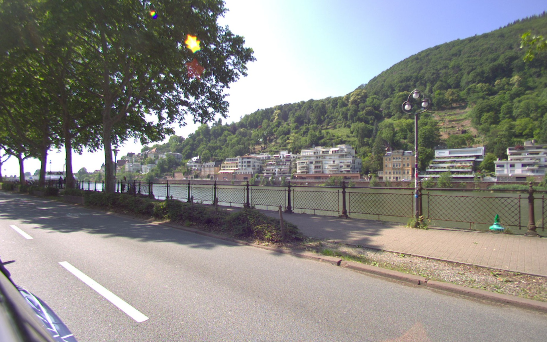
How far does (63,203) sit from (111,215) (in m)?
8.57

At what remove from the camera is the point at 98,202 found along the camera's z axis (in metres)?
14.7

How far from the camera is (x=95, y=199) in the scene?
1519 centimetres

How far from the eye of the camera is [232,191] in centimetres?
1406

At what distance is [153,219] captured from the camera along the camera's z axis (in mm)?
10701

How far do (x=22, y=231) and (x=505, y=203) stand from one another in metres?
13.0

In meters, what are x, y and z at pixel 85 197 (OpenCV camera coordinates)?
(-10.61, 1.56, 16.37)

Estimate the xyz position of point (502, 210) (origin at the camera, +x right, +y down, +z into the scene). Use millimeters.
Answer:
(6004, 1014, 7304)

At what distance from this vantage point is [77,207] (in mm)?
15832

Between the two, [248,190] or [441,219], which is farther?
[248,190]

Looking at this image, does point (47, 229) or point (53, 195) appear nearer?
point (47, 229)

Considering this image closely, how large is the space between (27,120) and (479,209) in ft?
144

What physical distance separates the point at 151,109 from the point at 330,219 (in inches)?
892

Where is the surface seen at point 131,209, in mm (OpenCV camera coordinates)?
(-5846, 1638, 12078)

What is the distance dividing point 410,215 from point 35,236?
1018 centimetres

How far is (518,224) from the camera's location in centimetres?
719

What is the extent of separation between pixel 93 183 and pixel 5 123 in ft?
62.3

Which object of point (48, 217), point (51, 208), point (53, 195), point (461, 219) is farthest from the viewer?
point (53, 195)

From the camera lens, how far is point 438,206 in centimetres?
815

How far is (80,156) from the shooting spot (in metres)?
50.8

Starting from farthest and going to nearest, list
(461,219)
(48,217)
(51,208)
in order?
(51,208) → (48,217) → (461,219)

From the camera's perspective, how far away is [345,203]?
10.1m

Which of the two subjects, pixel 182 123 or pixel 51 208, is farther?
pixel 182 123
